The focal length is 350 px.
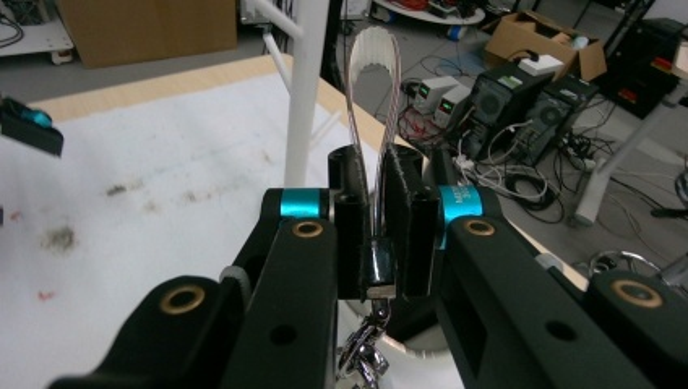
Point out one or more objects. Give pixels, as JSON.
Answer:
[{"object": "key ring strap", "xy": [374, 122]}]

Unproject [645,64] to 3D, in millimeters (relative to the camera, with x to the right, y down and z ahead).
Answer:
(1793, -780, 2073)

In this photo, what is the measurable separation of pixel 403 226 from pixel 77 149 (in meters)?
0.42

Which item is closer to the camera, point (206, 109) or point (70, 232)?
point (70, 232)

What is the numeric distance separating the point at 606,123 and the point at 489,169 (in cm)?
98.0

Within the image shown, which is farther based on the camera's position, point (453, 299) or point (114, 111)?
point (114, 111)

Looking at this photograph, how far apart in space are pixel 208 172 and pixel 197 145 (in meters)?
0.05

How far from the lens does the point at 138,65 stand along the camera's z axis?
1660mm

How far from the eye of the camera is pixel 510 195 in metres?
1.44

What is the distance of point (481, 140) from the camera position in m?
1.48

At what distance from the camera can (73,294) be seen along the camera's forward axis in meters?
0.27

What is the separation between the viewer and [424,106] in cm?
169.0

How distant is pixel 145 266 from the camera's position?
29.9 centimetres

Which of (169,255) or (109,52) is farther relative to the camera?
(109,52)

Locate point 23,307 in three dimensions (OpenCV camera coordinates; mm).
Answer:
(-239, 84, 262)

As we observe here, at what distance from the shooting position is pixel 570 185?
1553mm

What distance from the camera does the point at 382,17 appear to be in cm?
256.2

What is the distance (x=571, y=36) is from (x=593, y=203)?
4.248ft
